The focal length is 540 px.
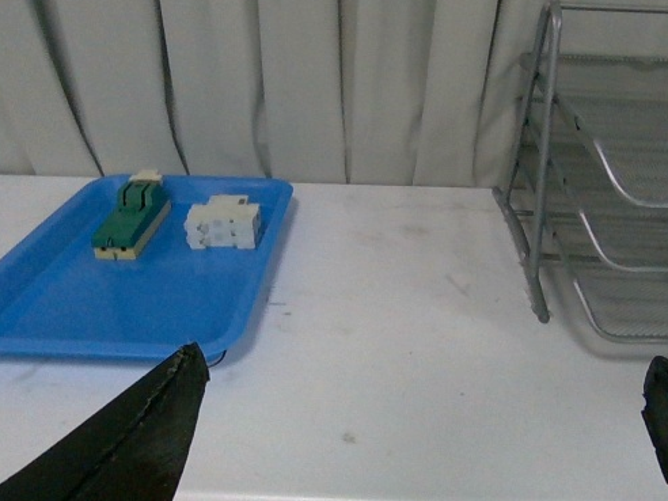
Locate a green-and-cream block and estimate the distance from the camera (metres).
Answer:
[128, 216], 0.635 metres

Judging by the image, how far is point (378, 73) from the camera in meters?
0.659

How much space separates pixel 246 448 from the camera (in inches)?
15.71

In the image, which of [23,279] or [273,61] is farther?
[273,61]

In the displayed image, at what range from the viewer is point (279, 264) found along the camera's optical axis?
1.983ft

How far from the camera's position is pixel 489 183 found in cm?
74.1

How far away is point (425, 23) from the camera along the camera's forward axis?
626mm

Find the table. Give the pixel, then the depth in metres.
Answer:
[397,352], 0.480 metres

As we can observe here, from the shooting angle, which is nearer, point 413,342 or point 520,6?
point 413,342

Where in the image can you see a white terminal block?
(223,224)

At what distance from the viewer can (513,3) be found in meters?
0.595

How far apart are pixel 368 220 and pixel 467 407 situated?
30.9 cm

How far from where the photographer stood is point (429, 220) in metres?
0.677

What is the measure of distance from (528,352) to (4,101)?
70.1 cm

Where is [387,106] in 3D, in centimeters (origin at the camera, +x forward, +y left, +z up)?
(68.8, -6.9, 18.5)

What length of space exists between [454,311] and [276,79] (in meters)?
0.360

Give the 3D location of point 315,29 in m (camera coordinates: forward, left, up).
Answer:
(0.631, 0.021, 0.260)

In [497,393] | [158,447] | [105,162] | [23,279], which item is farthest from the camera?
[105,162]

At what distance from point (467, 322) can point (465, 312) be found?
0.56 inches

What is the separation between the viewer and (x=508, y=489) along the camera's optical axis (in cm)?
36.4

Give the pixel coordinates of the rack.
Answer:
(638, 175)
